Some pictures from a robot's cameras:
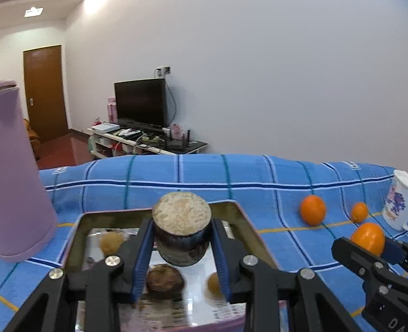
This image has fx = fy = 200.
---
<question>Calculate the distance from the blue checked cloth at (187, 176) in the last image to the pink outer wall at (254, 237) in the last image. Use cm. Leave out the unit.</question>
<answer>14.6</answer>
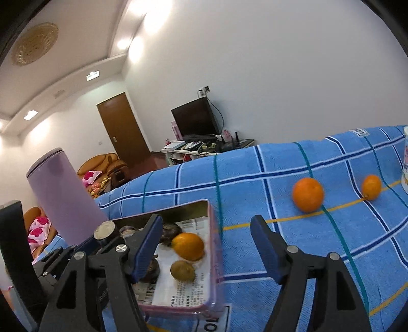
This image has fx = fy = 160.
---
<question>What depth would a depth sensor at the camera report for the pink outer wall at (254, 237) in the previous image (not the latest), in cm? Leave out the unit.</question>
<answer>19.9</answer>
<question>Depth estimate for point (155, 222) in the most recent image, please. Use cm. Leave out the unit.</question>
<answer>10.3</answer>
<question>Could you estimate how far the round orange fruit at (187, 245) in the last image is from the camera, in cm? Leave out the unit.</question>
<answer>17.5</answer>
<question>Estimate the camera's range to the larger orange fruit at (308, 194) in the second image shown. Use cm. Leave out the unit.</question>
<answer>17.3</answer>
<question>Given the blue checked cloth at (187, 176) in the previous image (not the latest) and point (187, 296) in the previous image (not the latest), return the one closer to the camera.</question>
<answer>point (187, 296) in the previous image (not the latest)</answer>
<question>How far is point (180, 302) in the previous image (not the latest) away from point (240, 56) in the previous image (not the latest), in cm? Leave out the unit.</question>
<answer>143.6</answer>
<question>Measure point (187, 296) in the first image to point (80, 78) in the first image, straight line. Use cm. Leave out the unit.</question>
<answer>364.5</answer>
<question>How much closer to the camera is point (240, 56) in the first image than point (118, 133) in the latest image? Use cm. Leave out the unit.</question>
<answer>247.2</answer>
